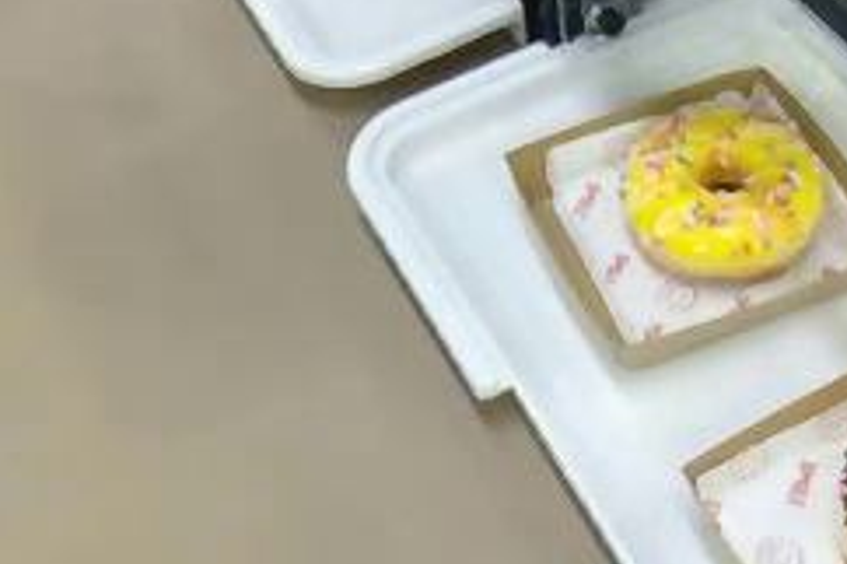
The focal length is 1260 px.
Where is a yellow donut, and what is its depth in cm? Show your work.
Location: (722, 183)
Edges: (624, 194), (824, 194)
Apparent size = 824 - 624 = 200 px
Physical size ≈ 9.2 cm
Distance from the camera = focal length · physical size / apparent size = 1260 · 9.2 / 200 = 58.0 cm
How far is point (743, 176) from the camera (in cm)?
55.2
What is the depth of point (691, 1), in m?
0.638
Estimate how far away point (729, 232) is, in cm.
53.4
